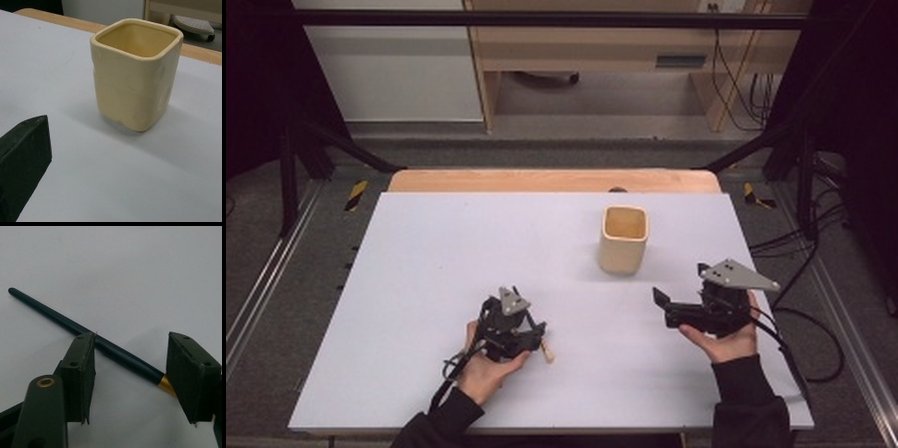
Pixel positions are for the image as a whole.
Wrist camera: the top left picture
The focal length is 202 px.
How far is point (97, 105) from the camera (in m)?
0.294
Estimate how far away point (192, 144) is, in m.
0.245
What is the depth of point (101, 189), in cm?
20.5
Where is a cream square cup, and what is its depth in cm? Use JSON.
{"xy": [136, 73], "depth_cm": 19.0}
